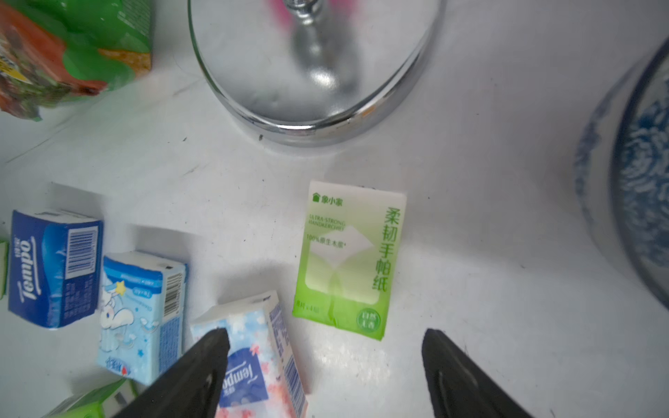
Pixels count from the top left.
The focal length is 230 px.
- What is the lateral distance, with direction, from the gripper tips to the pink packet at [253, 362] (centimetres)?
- Left 4.4 centimetres
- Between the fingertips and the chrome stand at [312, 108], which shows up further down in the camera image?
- The fingertips
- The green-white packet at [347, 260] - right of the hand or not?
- Yes
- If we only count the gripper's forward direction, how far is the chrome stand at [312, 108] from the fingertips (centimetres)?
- 8.0 centimetres
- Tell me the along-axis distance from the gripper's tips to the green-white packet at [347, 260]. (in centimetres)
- 3.6 centimetres
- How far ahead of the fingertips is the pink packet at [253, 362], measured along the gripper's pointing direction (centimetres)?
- 2.3 centimetres
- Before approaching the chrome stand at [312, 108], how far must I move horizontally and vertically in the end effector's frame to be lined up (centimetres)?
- Left 0.9 centimetres; up 7.6 centimetres
